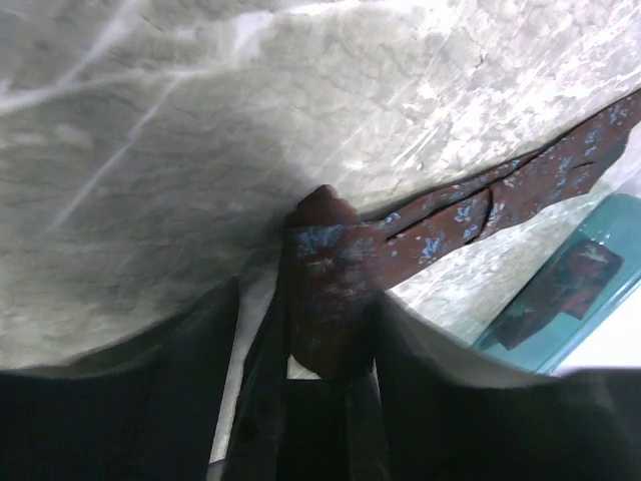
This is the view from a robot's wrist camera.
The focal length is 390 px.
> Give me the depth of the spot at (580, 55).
0.23 m.
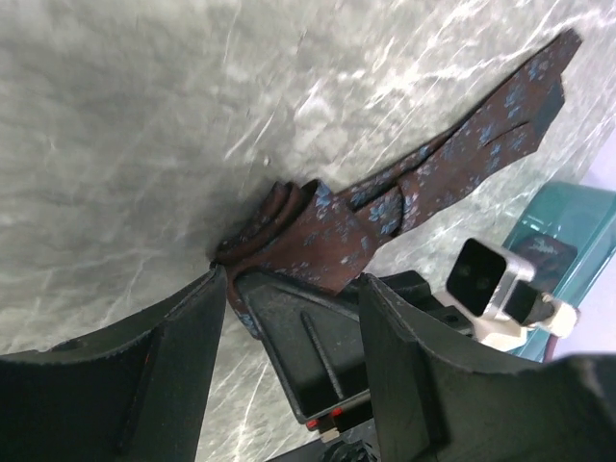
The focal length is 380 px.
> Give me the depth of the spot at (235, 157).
0.17 m.
